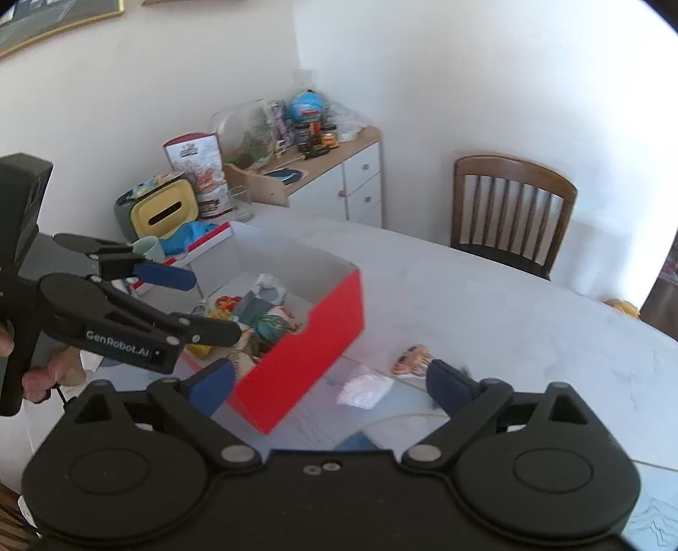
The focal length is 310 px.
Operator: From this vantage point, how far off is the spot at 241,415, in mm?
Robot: It's 343 millimeters away.
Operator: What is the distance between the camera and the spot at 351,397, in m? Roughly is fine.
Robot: Close to 0.35 meters.
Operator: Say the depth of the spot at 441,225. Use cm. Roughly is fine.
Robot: 127 centimeters.
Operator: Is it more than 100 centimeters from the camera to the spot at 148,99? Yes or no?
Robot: no
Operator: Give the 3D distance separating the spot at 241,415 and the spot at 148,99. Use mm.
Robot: Around 863 millimeters, point to point.
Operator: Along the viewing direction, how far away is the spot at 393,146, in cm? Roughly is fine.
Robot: Around 117 centimeters.
